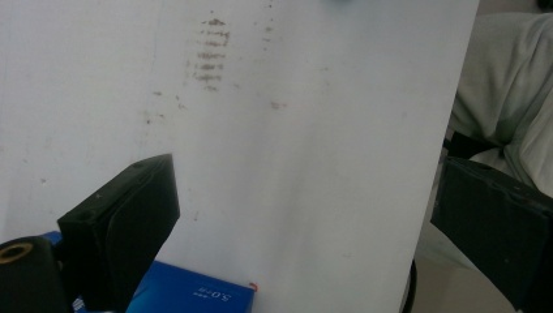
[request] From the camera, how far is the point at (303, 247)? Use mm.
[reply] Approximately 284 mm
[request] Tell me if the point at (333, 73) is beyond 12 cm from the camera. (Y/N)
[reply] Y
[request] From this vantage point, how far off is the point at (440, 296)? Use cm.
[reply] Approximately 81.3 cm
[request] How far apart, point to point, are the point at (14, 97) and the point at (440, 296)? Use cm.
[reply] Approximately 103.0 cm
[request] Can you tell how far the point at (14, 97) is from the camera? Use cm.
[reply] Approximately 32.1 cm
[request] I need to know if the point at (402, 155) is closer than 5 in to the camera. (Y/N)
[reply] N
